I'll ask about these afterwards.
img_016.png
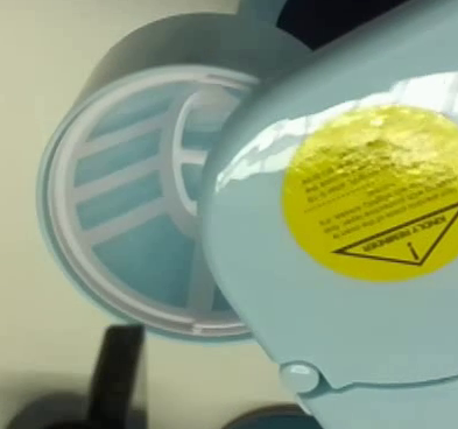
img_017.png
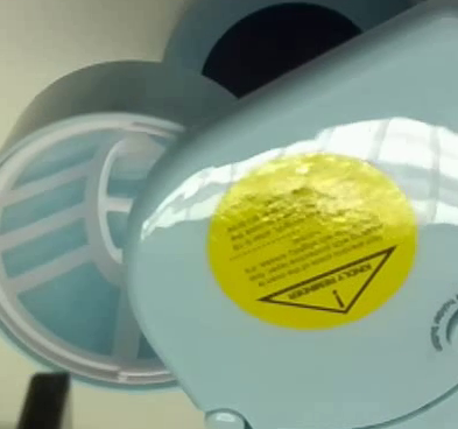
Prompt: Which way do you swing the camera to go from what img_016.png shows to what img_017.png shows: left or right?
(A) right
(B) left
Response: (A)

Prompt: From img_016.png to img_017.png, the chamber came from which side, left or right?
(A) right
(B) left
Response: (A)

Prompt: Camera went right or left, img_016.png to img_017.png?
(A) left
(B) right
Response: (B)

